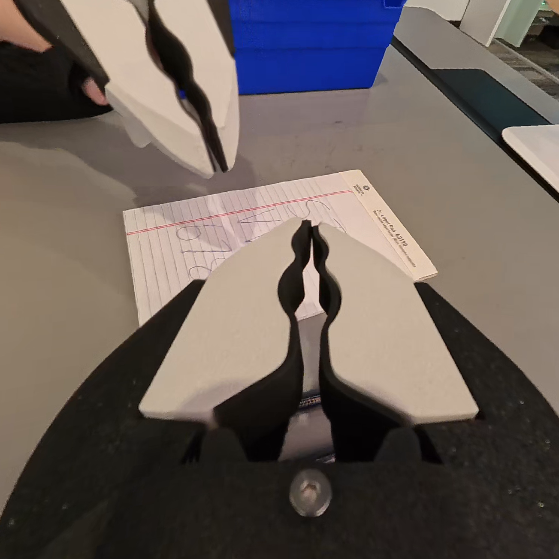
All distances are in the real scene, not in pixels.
Question: How far off is point (x=440, y=308) from point (x=356, y=34)?
Answer: Around 38.2 cm, point to point.

Question: How far from the camera would you say point (x=493, y=33) is?
Answer: It's roughly 251.1 cm from the lens.

Question: How far into the scene is point (x=43, y=20), counting from the camera?
Answer: Its depth is about 14.0 cm.

Question: What's nearer the camera in this picture, point (x=446, y=306) or point (x=536, y=46)?
Answer: That's point (x=446, y=306).

Question: What is the depth value of point (x=440, y=308)?
Answer: Point (x=440, y=308) sits about 8.3 cm away.

Question: What's the 3D distance point (x=536, y=46) to point (x=327, y=26)?
Answer: 376.1 cm

